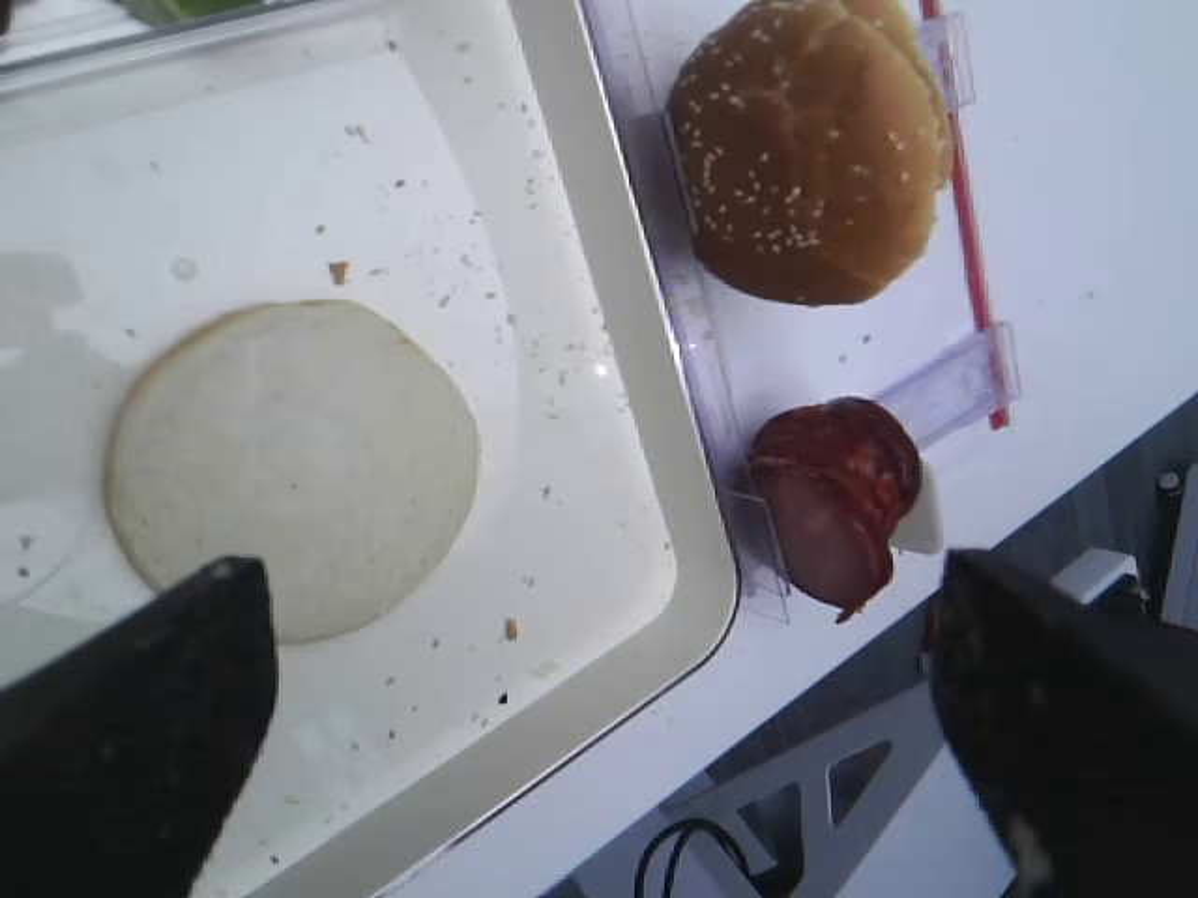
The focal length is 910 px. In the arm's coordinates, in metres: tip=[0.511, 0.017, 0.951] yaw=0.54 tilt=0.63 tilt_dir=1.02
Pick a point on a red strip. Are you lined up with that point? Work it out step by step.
Red strip: at (966, 219)
Spot straight below the gripper: (282, 460)
Gap right in the picture ≈ 0.294 m
Gap up in the picture ≈ 0.079 m
Picture right, in the arm's axes = (cos(yaw), sin(yaw)) = (cos(0.54), sin(0.54)) = (0.858, 0.514)
Picture up, in the arm's axes = (-sin(yaw), cos(yaw)) = (-0.514, 0.858)
Move = gap right * picture right + gap up * picture up = 0.294 * (0.858, 0.514) + 0.079 * (-0.514, 0.858) = (0.212, 0.219) m
New position = tip + move = (0.511, 0.017) + (0.212, 0.219) = (0.723, 0.236) m
Distance to move = sqrt(0.212^2 + 0.219^2) = 0.305 m
Lined up (within 0.02 m)? 0.305 >= 0.02, so no
